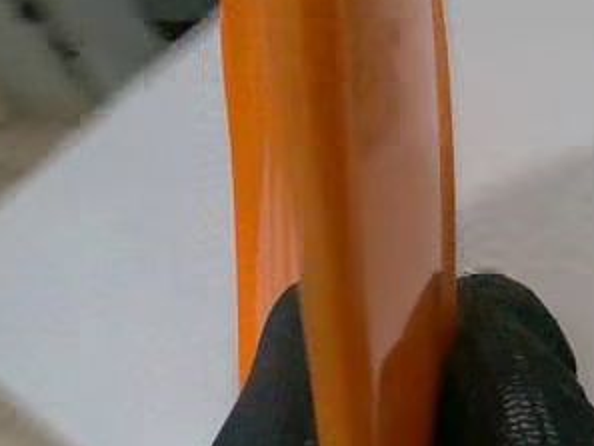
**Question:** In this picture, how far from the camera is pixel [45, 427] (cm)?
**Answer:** 33.9 cm

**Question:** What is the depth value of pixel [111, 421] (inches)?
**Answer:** 12.7 in

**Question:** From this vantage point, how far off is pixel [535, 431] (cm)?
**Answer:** 6.2 cm

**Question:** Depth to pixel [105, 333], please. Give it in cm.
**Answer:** 37.0 cm

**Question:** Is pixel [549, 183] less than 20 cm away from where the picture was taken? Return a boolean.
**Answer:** false

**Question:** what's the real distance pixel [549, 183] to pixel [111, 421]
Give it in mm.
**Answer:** 196 mm

